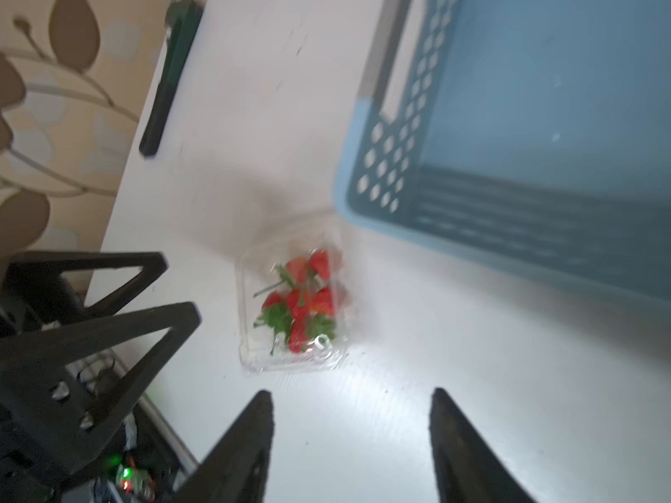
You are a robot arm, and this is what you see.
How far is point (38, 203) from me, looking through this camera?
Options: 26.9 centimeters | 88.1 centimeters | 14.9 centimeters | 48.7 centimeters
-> 48.7 centimeters
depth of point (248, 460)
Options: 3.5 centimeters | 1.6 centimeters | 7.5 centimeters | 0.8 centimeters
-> 7.5 centimeters
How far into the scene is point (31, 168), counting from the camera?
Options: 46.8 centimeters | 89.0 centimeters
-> 46.8 centimeters
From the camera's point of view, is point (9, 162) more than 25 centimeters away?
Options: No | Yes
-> Yes
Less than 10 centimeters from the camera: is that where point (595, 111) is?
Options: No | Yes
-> No
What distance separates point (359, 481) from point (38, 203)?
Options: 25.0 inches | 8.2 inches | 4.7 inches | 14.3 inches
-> 25.0 inches
